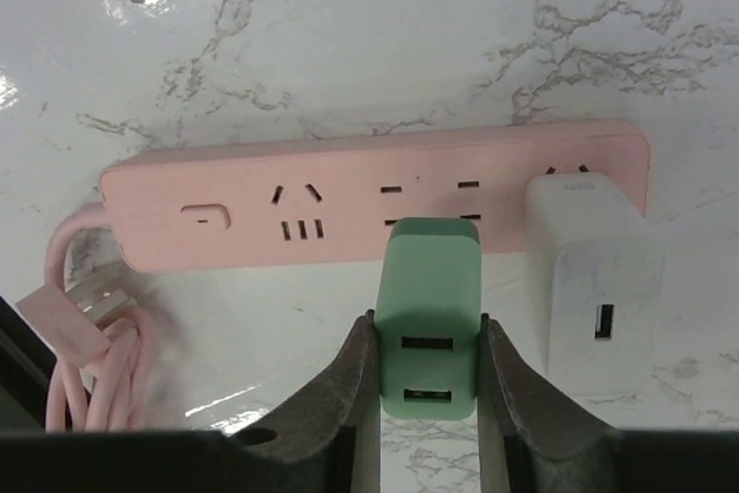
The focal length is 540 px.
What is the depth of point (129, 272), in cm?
24.3
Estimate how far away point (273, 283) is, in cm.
24.5
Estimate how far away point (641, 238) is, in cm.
14.6
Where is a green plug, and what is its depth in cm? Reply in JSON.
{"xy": [429, 274], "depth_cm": 14.1}
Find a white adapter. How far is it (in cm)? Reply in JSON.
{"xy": [597, 274], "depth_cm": 14.7}
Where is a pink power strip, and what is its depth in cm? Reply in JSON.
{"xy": [278, 197], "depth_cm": 19.8}
